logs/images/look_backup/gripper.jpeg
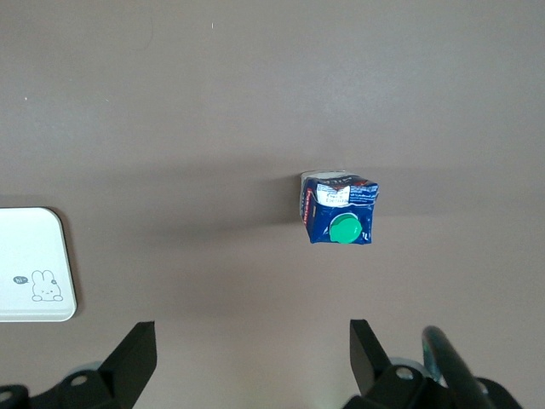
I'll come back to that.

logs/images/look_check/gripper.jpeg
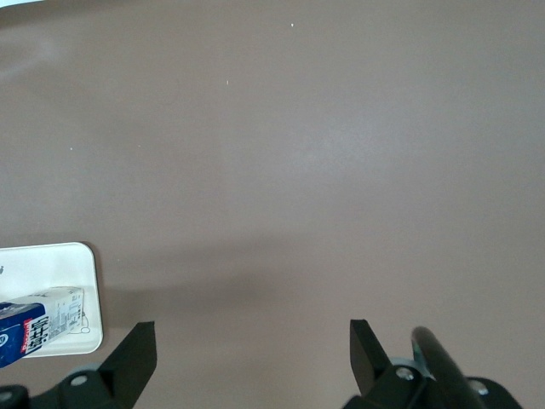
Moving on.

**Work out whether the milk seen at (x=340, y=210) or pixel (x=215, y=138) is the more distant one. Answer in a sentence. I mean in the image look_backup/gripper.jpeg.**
As for the milk seen at (x=340, y=210) and pixel (x=215, y=138), the farther away is pixel (x=215, y=138).

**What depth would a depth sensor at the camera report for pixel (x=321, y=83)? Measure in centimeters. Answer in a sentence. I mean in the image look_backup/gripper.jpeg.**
From where the picture was taken, pixel (x=321, y=83) is about 50.3 centimetres away.

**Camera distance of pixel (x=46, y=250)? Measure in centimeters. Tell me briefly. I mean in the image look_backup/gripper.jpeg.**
Pixel (x=46, y=250) has a depth from the camera of 58.4 centimetres.

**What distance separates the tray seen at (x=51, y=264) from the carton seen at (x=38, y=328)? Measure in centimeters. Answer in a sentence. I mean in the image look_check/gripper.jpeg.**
The direct distance between the tray seen at (x=51, y=264) and the carton seen at (x=38, y=328) works out to 15.3 centimetres.

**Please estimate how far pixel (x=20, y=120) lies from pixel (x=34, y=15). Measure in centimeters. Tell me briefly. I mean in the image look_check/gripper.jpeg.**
Pixel (x=20, y=120) and pixel (x=34, y=15) sit about 19.9 centimetres from each other.

